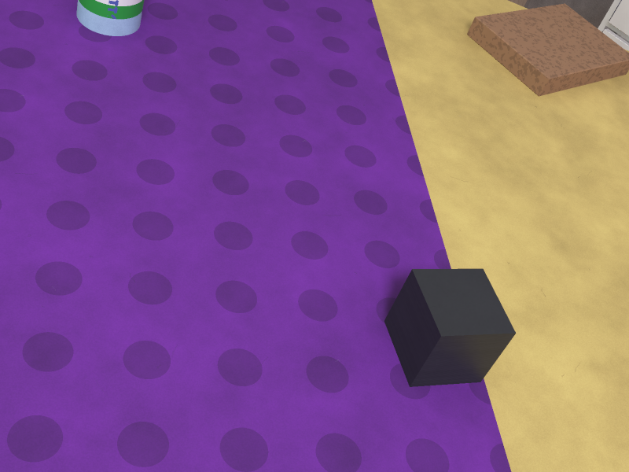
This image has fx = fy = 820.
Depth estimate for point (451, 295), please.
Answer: 45.8 centimeters
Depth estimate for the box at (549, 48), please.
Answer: 77.6 centimeters
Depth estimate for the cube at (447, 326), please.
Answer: 44.0 centimeters
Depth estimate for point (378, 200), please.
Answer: 57.5 centimeters
